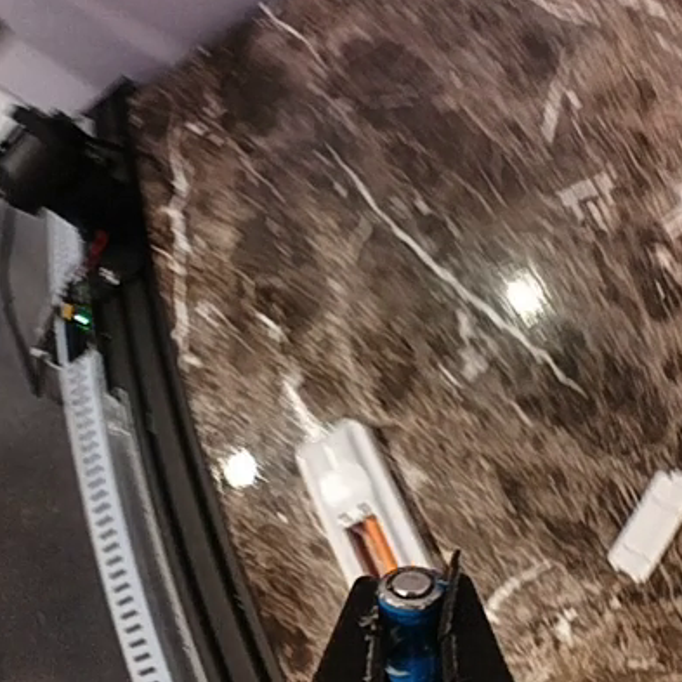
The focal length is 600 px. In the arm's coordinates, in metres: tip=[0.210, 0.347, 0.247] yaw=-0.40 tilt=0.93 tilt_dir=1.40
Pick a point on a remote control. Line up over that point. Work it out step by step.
Remote control: pixel (335, 479)
Where the gripper would land: (411, 599)
Offset right in the image ≈ -0.113 m
Offset up in the image ≈ 0.057 m
Image right, in the arm's axes = (cos(yaw), sin(yaw)) = (cos(-0.40), sin(-0.40)) = (0.921, -0.389)
Image up, in the arm's axes = (-sin(yaw), cos(yaw)) = (0.389, 0.921)
Move = offset right × image right + offset up × image up = -0.113 × (0.921, -0.389) + 0.057 × (0.389, 0.921) = (-0.082, 0.096) m
Goal = tip + move = (0.210, 0.347) + (-0.082, 0.096) = (0.128, 0.443) m
Distance to move = √((-0.082)² + 0.096²) = 0.126 m
Lined up before the move (within 0.02 m)? 0.126 ≥ 0.02, so no
